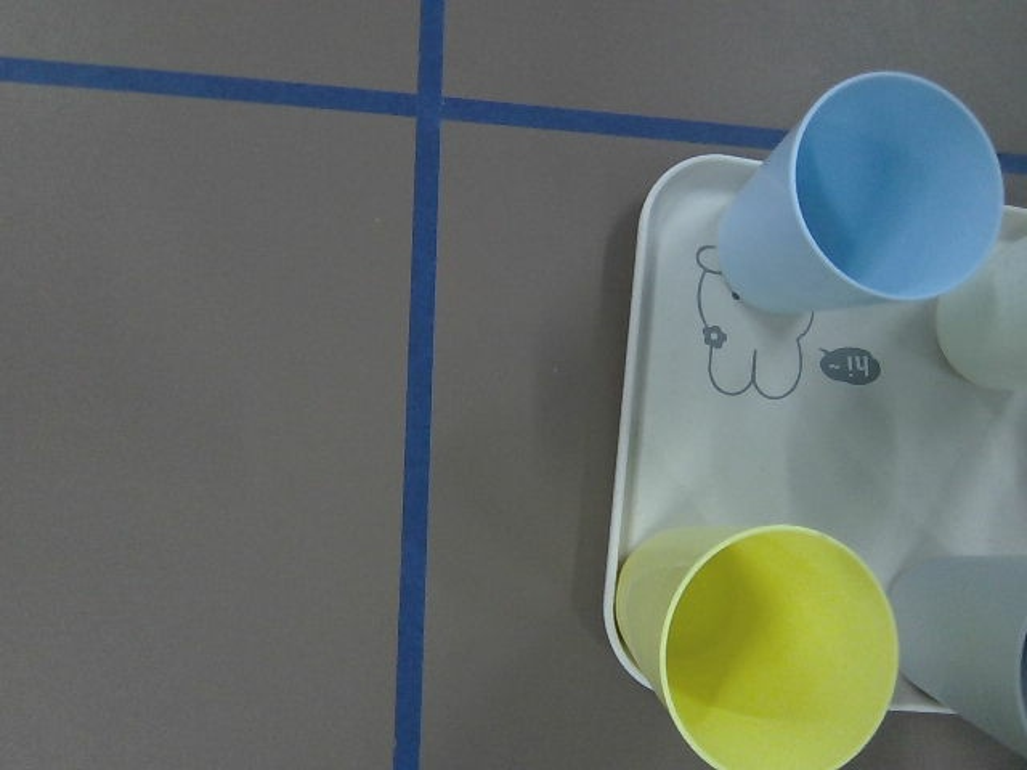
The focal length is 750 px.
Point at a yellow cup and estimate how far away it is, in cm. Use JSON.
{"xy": [758, 629], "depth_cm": 29.0}
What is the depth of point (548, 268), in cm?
30.8
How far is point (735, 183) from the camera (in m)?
0.32
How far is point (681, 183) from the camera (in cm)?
31.1
